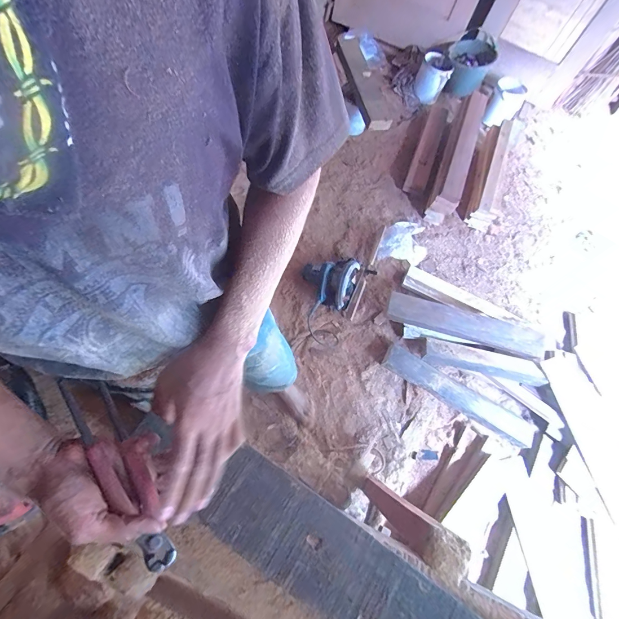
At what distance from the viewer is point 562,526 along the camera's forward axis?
1105 millimetres

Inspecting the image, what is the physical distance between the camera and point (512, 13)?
1.509 metres

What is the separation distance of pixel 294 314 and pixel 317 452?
52.5cm

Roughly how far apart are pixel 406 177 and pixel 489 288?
2.102 ft

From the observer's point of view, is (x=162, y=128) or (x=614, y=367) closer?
(x=162, y=128)

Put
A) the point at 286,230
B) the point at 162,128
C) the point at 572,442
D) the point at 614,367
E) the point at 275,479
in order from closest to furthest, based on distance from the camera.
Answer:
the point at 162,128, the point at 286,230, the point at 275,479, the point at 572,442, the point at 614,367

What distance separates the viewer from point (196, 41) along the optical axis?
6.65 inches

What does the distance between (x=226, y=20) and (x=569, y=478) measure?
1539mm

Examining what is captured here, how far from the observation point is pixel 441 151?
4.899 ft

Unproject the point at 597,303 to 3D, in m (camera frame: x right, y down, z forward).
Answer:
(1.236, -0.028, 1.403)

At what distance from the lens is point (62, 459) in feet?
1.063

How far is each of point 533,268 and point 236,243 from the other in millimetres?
1519

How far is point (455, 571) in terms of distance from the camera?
0.473 m

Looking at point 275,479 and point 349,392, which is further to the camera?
point 349,392

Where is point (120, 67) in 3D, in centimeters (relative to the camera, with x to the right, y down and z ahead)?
(-8.6, -11.0, 14.9)

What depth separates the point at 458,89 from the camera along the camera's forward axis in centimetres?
164.1

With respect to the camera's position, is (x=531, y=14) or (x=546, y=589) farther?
(x=531, y=14)

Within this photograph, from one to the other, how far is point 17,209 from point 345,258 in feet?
4.181

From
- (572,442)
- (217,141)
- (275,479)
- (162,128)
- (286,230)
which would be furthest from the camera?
(572,442)

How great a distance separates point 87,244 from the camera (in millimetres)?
200

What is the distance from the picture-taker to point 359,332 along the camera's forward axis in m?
1.314

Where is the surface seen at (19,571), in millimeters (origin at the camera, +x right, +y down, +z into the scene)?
(-739, 668, 833)

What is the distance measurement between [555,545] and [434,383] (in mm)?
633
